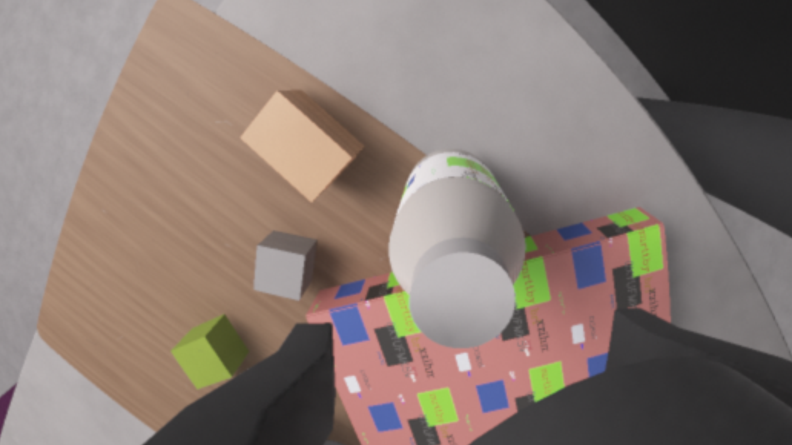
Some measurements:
Determine the axial distance between the fingertips and the cube seen at [284, 264]. A rough figure will do. Reply in plain English. Answer: About 15 cm.
Is the target, the cube seen at [284, 264], left or right of where the fingers are? Reply in plain English. Answer: Should be left.
Left/right offset of the cube seen at [211, 352] with respect to the end effector? A rough figure will do. Reply in plain English. Answer: Something like 12 cm left.
Determine if the block seen at [301, 141] is positioned left of the end effector. Answer: Yes.
For alignment with pixel [56, 370], what lateral step should the arm take? A rough figure will do. Reply in plain English. Answer: Just about 31 cm left.
